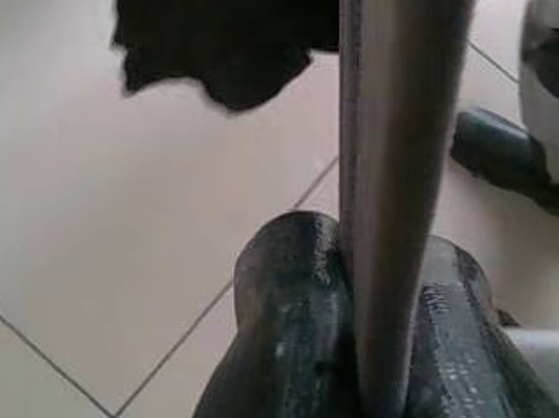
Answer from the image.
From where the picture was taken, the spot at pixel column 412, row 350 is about 7 centimetres away.
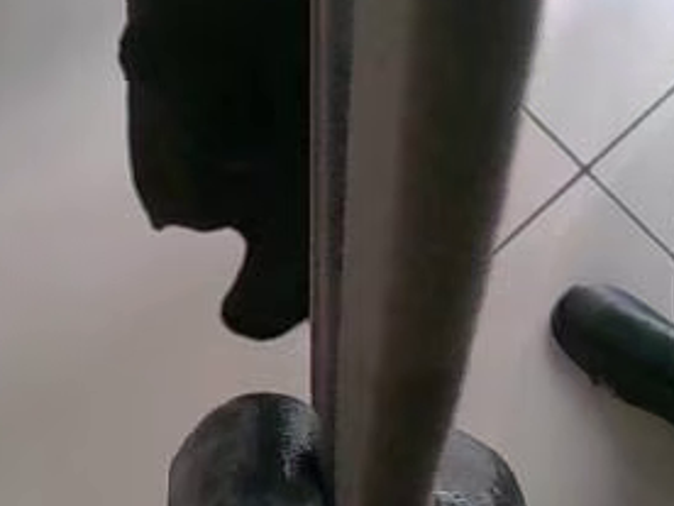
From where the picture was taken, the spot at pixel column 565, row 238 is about 83 centimetres away.
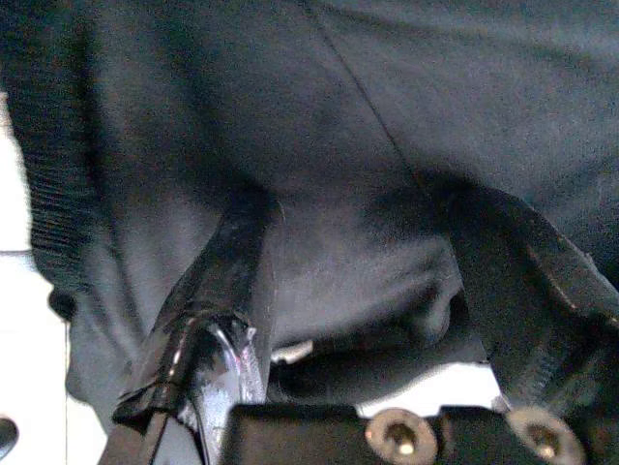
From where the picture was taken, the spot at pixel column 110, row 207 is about 9 centimetres away.
